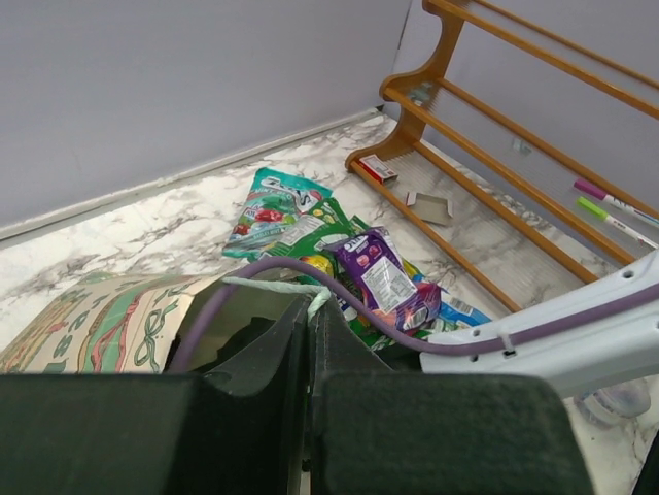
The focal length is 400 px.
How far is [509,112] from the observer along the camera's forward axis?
76.0 cm

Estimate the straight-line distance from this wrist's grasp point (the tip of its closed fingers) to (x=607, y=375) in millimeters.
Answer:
187

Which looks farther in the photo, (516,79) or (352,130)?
(352,130)

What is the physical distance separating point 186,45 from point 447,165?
1.601ft

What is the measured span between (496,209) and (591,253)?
18.5cm

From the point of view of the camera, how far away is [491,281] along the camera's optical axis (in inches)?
24.52

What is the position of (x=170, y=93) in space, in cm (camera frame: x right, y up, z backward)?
(-23.7, 23.2, -58.2)

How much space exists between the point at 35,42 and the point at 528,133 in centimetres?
65.6

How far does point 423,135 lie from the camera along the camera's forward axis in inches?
33.88

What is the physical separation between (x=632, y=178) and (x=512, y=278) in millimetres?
270

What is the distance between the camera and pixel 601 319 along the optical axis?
0.221 metres

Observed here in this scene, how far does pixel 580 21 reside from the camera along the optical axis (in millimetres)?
620

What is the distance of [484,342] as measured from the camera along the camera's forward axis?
25.4 cm

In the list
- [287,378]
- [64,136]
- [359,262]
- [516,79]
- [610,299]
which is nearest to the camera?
[287,378]

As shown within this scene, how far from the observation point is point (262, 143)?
76.2 cm

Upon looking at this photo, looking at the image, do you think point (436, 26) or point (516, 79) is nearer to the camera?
point (516, 79)

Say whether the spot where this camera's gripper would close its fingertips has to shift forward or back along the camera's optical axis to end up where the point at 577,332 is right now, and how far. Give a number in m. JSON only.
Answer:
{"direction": "forward", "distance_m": 0.077}

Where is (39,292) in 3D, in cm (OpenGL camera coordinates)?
(-35.3, -4.7, -48.0)

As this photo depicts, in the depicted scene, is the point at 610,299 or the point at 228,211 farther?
the point at 228,211

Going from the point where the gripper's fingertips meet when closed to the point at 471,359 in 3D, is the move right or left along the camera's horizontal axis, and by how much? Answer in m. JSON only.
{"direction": "right", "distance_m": 0.096}

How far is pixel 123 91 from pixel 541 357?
57.4cm

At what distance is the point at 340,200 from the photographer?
690 mm

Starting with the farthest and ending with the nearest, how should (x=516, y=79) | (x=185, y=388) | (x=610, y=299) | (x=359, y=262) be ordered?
(x=516, y=79) → (x=359, y=262) → (x=610, y=299) → (x=185, y=388)

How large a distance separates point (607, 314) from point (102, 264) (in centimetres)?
54.4

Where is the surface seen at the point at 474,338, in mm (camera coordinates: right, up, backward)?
(92, -56, -262)

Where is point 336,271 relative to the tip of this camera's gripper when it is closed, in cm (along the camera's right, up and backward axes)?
(1.1, -0.4, -33.1)

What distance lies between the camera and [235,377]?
0.243 feet
